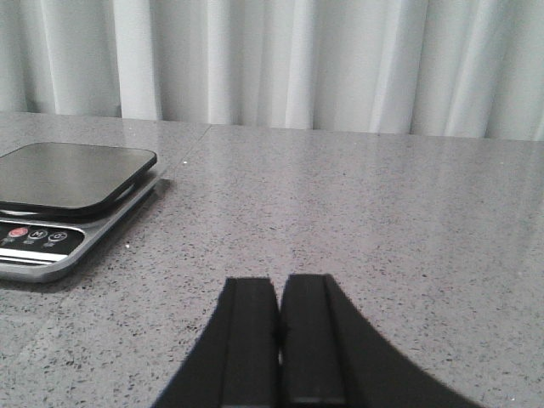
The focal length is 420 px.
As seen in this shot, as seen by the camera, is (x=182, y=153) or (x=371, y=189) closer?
(x=371, y=189)

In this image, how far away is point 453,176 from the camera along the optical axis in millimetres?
506

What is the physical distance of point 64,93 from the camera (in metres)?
0.702

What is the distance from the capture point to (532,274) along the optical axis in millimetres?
312

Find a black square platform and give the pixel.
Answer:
[59, 182]

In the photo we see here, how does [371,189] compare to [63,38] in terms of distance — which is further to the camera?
[63,38]

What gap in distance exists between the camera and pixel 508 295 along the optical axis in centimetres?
28.7

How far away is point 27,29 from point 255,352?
800 millimetres

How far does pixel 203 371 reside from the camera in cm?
7.1

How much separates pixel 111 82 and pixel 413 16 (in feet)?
1.651

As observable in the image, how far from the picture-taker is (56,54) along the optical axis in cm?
67.4

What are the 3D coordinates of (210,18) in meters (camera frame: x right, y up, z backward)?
(-0.090, 0.267, -0.640)

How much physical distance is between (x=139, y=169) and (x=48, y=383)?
0.687 feet

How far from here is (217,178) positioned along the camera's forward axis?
0.467 metres

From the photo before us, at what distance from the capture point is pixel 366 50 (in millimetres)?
670

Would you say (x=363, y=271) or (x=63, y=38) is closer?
(x=363, y=271)

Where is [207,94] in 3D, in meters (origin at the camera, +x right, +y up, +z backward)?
(-0.103, 0.167, -0.704)

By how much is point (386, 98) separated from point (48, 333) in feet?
1.925
